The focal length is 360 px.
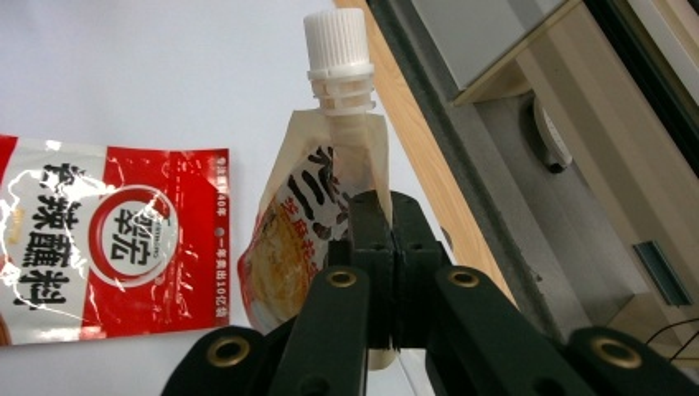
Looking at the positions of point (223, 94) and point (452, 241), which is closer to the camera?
point (223, 94)

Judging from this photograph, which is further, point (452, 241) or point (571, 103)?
point (571, 103)

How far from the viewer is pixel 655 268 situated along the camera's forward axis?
113.1 centimetres

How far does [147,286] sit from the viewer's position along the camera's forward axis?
0.276 metres

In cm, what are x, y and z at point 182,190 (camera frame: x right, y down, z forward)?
(-14.6, -0.6, 31.2)

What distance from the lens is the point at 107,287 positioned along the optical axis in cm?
26.6

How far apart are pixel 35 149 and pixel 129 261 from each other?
0.115 meters

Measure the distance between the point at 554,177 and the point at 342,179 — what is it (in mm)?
1898

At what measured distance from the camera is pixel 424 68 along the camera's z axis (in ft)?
5.188

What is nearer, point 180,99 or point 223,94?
point 180,99

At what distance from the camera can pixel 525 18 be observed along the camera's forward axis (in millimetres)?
1241

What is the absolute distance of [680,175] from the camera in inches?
40.57

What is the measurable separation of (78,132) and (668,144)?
1.378 metres

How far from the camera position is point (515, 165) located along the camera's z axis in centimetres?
161.8

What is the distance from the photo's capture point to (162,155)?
0.319m

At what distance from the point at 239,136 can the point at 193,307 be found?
17.4cm

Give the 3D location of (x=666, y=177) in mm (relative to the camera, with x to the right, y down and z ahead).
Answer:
(946, -59, 1057)
